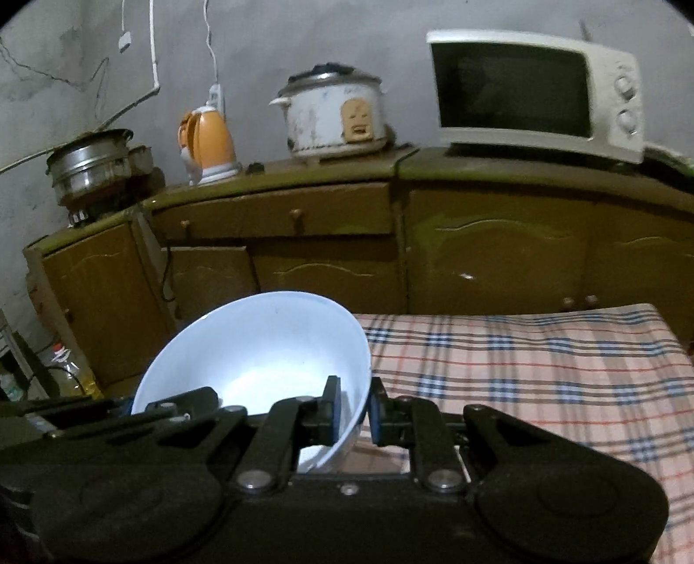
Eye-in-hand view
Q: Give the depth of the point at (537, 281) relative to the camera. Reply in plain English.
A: Maybe 0.571m.
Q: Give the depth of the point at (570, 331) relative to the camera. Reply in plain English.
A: Maybe 0.454m.
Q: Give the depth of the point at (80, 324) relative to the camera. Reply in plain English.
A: Maybe 0.848m.
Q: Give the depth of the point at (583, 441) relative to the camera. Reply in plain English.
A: Maybe 0.281m.
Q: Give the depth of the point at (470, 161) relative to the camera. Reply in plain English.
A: Maybe 0.557m.
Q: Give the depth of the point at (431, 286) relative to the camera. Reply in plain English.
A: Maybe 0.665m.
